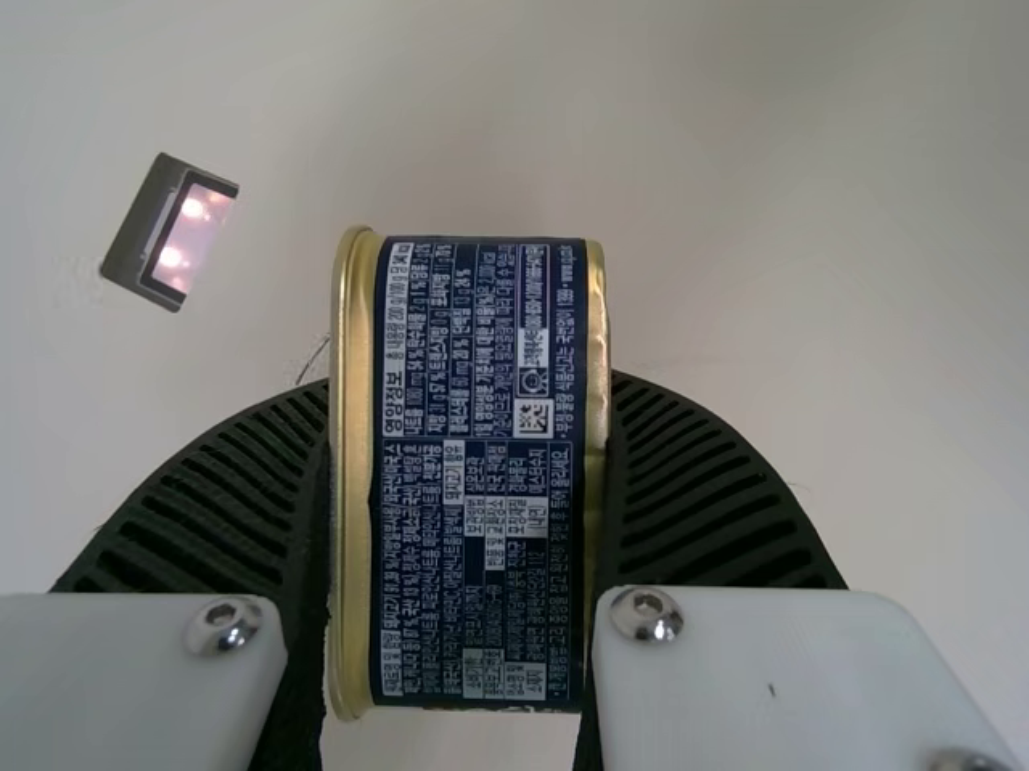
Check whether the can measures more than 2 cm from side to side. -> Yes
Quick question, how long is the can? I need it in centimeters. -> 8 cm
